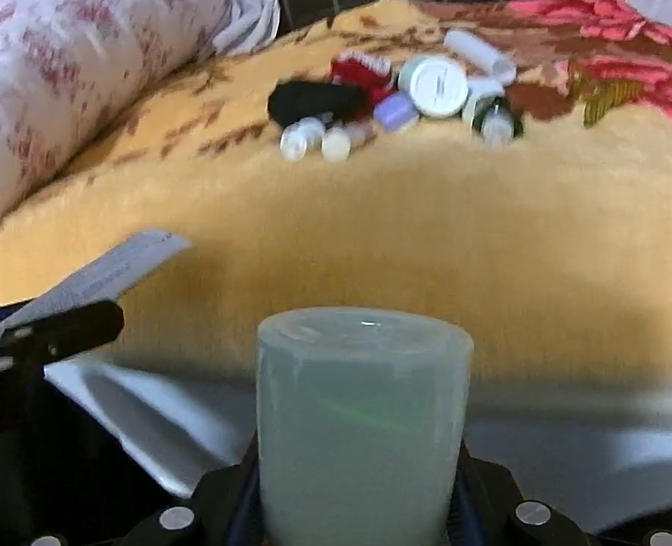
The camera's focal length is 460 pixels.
Are the camera and the point at (408,1) less than 110 centimetres apart? (yes/no)
yes
What distance separates the point at (581,407) from the camera, in cm?
17.8 centimetres
Please tell me the depth of the pale green bottle located at (360,443) as seen from the camera. Measure in cm.
7.9 centimetres
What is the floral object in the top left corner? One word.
Pillow
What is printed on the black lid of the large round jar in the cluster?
The large round jar's lid is white, not black.
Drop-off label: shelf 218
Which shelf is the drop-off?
Shelf 218
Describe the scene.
A translucent pale green container is in the foreground near black gripper parts. Behind it is a surface covered with a yellow floral blanket, with a cluster of small bottles and other items on it. A white pillow with a reddish floral pattern lies at the upper left.
